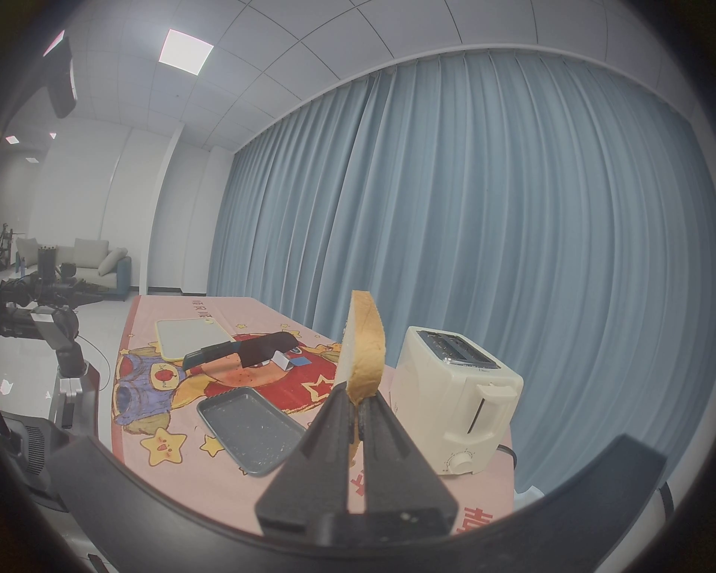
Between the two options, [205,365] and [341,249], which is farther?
[341,249]

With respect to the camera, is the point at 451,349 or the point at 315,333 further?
the point at 315,333

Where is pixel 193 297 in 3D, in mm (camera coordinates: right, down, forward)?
(-738, 49, 706)

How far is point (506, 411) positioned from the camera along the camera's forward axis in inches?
6.85

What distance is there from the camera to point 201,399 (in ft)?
0.756

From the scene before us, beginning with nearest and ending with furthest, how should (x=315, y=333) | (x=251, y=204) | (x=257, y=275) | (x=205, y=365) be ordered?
(x=205, y=365)
(x=315, y=333)
(x=257, y=275)
(x=251, y=204)

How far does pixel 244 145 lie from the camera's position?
2.572m

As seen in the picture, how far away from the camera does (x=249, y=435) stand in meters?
0.200

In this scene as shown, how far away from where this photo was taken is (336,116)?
1301 mm

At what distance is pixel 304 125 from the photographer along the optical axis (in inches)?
62.68

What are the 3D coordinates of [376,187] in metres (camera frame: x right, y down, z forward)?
(0.107, -0.577, 1.060)

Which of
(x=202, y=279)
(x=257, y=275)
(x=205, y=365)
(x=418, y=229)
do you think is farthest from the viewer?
(x=202, y=279)

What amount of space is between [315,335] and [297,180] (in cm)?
145.2

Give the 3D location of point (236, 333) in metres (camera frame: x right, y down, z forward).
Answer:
(-0.357, 0.139, 0.506)

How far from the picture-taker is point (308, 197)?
4.631 feet

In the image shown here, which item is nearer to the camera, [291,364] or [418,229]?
[291,364]

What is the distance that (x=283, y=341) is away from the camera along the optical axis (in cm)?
43.7

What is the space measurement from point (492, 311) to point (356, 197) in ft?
3.227

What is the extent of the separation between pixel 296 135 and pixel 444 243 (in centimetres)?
188.2

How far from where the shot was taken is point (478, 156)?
717 mm

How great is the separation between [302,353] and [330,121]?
183.4cm

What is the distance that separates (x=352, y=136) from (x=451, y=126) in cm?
70.0

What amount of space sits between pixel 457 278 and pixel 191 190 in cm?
415.4
